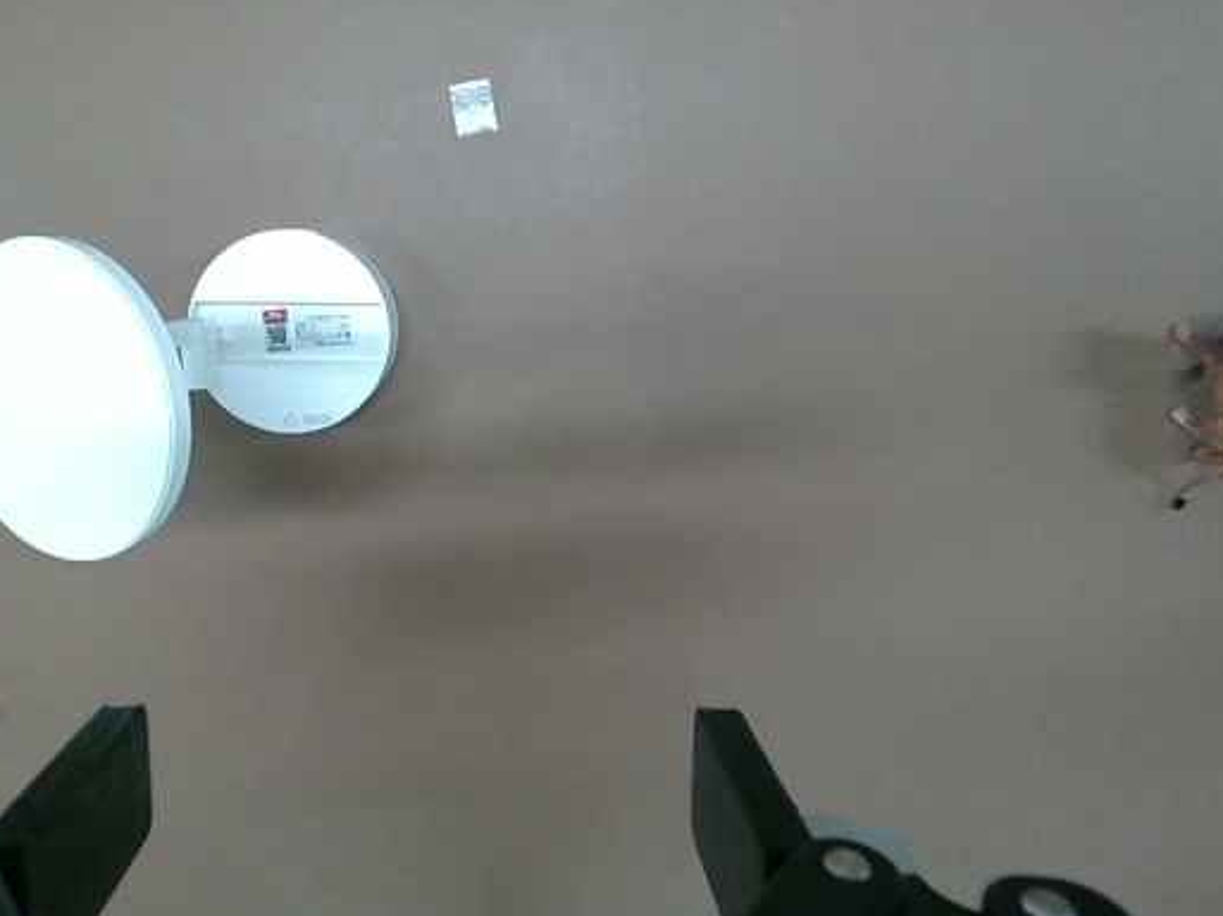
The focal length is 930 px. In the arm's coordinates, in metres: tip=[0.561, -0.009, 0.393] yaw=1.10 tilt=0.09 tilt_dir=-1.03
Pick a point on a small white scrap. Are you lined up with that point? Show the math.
Small white scrap: pixel (470, 96)
Going straight down, the gripper lands at: (496, 374)
Error right in the image ≈ -0.012 m
Error up in the image ≈ 0.162 m
Image right, in the arm's axes = (cos(yaw), sin(yaw)) = (cos(1.10), sin(1.10)) = (0.454, 0.891)
Image up, in the arm's axes = (-sin(yaw), cos(yaw)) = (-0.891, 0.454)
Move = error right * image right + error up * image up = -0.012 * (0.454, 0.891) + 0.162 * (-0.891, 0.454) = (-0.150, 0.063) m
Target = tip + move = (0.561, -0.009) + (-0.150, 0.063) = (0.411, 0.054) m
Distance to move = sqrt((-0.150)^2 + 0.063^2) = 0.163 m
Lined up (within 0.02 m)? 0.163 >= 0.02, so no
